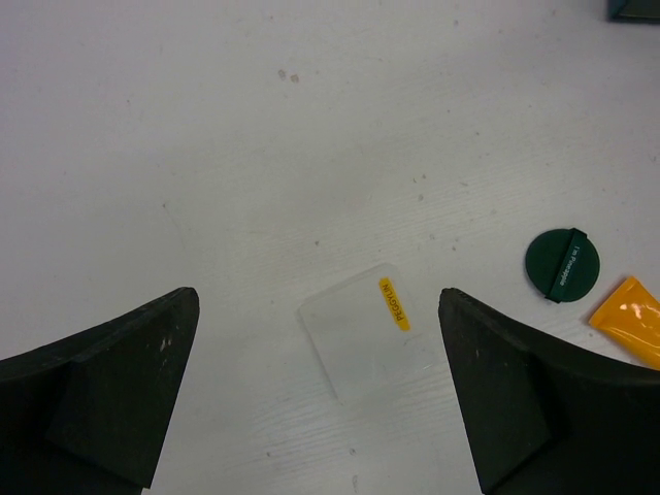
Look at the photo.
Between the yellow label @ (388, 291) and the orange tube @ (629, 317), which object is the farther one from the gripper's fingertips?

orange tube

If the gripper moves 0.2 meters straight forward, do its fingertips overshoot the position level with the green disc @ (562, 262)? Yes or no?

Yes.

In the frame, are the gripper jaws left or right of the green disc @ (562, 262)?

left

